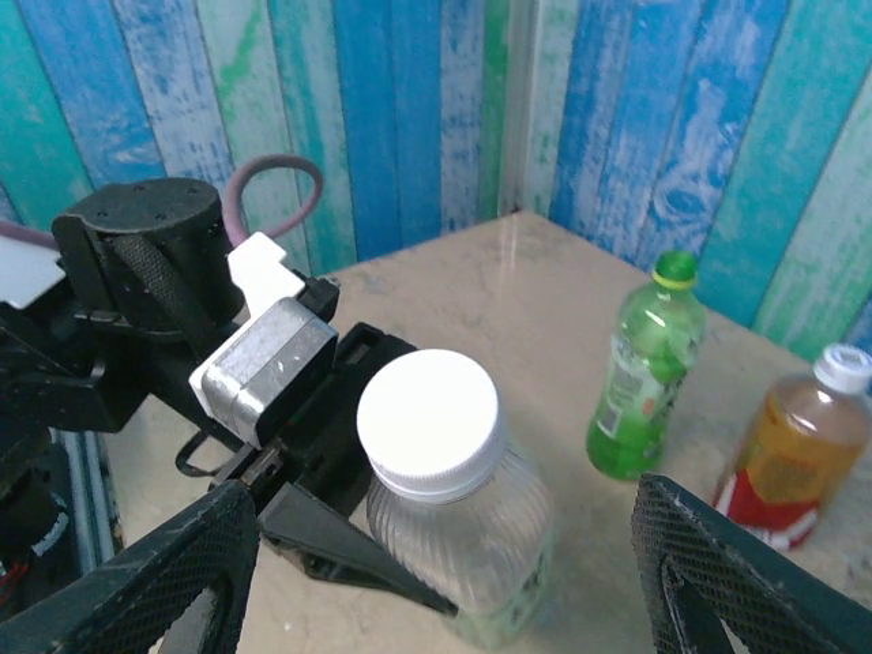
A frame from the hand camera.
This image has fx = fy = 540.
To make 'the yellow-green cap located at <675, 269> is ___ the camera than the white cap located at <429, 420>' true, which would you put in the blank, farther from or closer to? farther from
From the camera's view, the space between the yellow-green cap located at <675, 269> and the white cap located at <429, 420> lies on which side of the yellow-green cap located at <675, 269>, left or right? left
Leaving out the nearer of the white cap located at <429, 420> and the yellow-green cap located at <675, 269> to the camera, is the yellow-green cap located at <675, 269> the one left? yes
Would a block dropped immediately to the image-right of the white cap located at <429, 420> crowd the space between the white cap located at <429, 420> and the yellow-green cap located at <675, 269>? yes
